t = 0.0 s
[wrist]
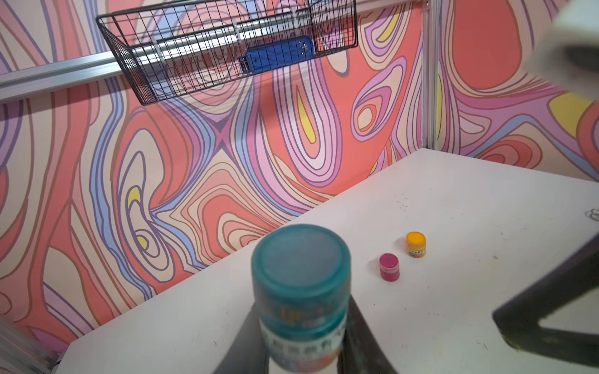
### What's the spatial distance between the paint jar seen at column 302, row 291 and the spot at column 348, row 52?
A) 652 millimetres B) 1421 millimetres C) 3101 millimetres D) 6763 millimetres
A)

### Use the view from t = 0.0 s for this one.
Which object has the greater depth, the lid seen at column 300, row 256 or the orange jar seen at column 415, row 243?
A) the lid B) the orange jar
B)

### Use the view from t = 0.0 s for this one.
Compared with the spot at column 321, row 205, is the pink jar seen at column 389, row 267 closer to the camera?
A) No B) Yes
B)

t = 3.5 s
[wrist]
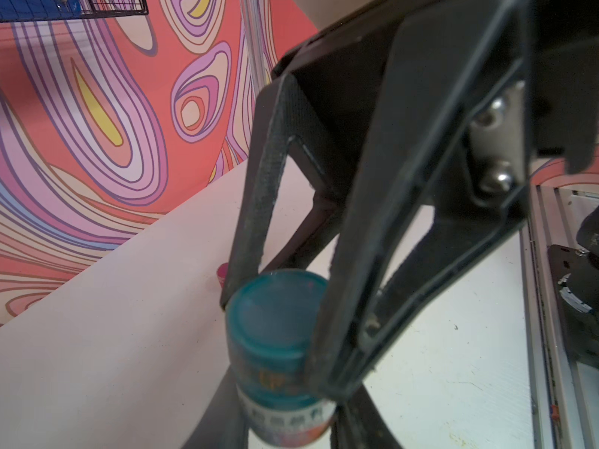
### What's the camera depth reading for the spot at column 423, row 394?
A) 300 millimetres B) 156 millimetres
A)

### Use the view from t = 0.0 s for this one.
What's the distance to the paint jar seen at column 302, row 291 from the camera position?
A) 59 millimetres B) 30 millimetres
A)

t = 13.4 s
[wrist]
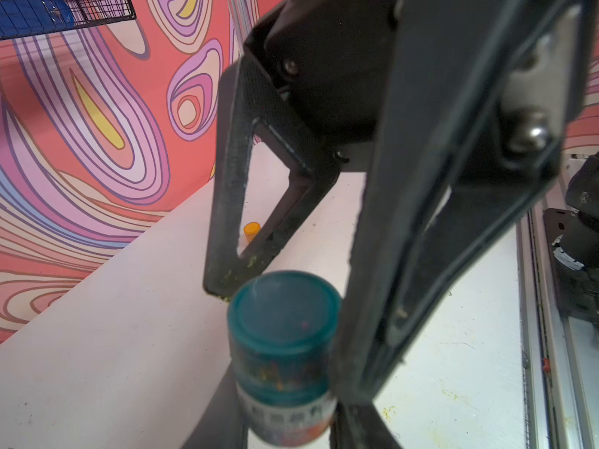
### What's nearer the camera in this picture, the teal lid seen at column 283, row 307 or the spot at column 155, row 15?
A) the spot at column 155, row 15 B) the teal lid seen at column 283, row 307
B)

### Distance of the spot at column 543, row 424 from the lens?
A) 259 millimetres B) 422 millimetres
A)

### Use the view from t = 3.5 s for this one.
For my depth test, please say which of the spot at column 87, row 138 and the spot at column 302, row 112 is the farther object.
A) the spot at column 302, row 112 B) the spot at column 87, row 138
B)

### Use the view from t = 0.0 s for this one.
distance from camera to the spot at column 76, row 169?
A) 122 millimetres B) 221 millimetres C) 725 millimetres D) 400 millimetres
D)

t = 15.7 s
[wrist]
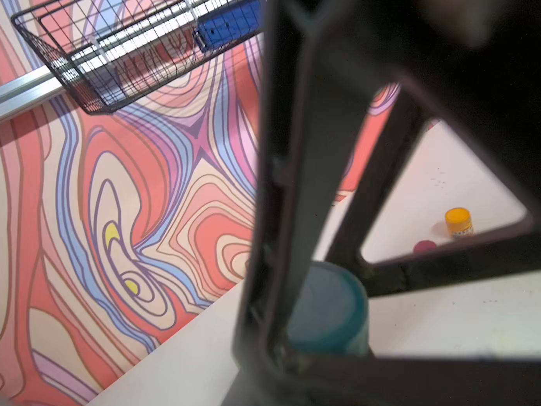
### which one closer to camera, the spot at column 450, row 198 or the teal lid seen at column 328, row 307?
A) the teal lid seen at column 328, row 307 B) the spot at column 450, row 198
A)

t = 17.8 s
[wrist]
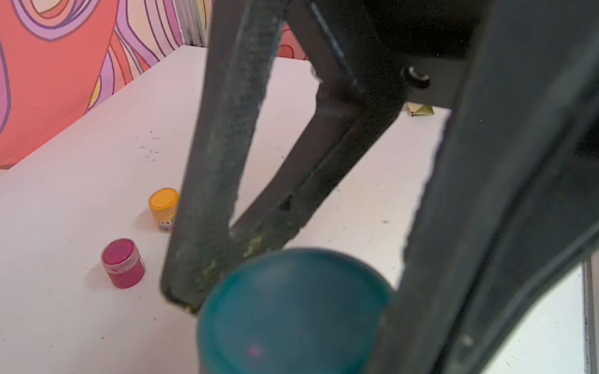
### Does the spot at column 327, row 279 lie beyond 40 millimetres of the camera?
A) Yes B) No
A)

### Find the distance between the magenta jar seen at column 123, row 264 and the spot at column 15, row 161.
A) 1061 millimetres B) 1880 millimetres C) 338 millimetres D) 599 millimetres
C)

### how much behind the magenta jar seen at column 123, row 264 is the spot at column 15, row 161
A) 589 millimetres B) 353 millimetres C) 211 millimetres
C)

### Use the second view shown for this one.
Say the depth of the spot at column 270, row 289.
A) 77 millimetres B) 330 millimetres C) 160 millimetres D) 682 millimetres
A)

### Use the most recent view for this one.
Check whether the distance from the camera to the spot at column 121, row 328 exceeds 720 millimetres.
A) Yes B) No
B)

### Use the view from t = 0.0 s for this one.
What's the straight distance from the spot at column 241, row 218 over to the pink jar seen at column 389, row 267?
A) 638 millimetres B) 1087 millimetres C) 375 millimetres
C)

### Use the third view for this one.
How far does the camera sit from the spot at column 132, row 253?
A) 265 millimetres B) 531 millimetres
B)

